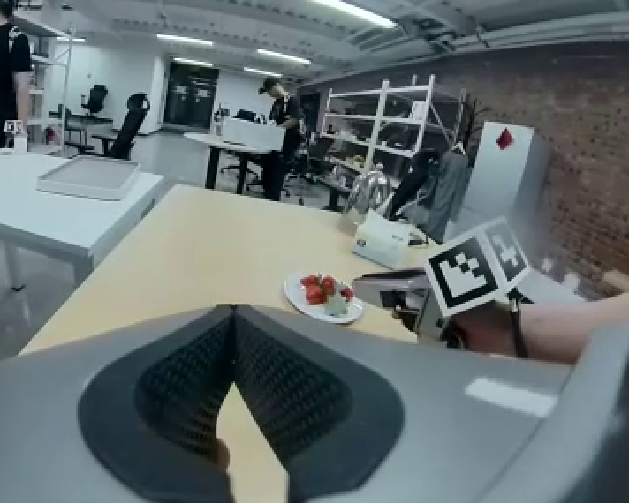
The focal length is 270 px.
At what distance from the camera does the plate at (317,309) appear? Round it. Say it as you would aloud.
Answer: forty-eight centimetres
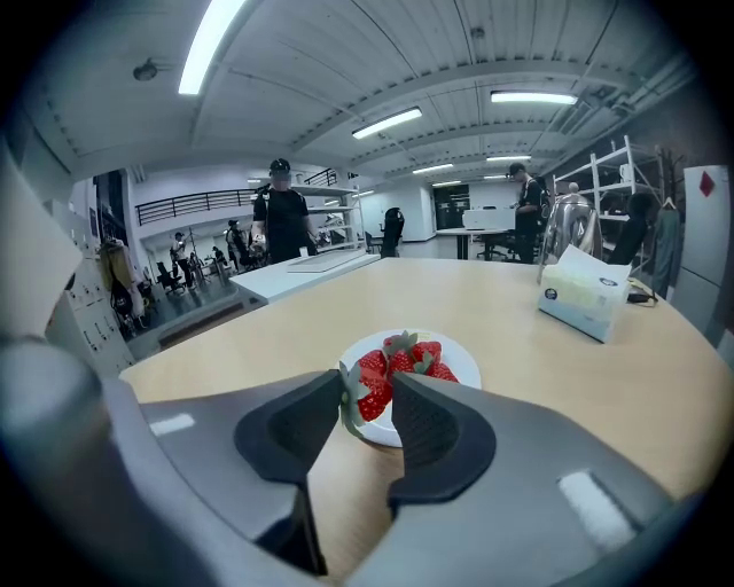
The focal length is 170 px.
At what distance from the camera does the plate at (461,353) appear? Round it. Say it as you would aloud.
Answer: seventeen centimetres
